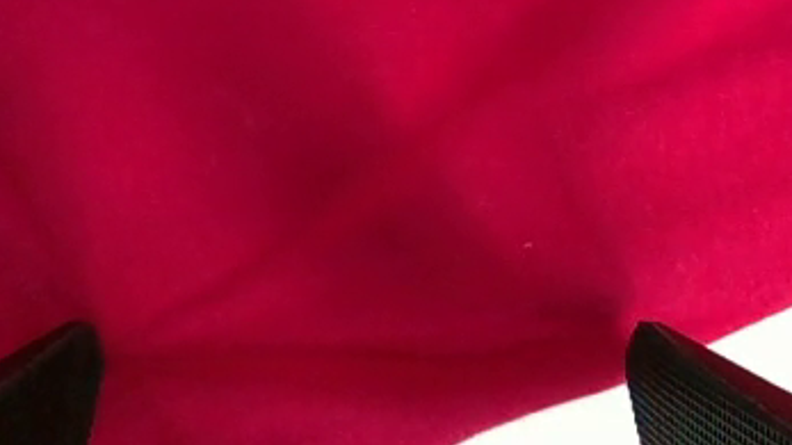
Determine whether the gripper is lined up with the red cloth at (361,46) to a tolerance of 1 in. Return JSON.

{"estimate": false}

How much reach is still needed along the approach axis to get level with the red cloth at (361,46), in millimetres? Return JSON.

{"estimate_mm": 29}

